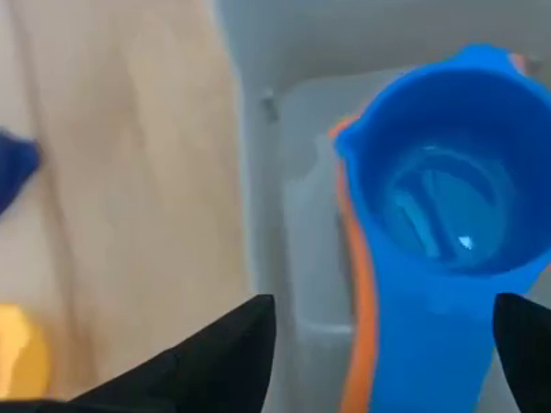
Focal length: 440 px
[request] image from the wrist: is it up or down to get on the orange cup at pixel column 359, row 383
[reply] down
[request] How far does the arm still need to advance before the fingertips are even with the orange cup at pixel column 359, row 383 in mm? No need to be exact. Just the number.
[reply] 16
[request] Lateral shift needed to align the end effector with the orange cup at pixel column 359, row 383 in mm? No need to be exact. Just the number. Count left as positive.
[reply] +5
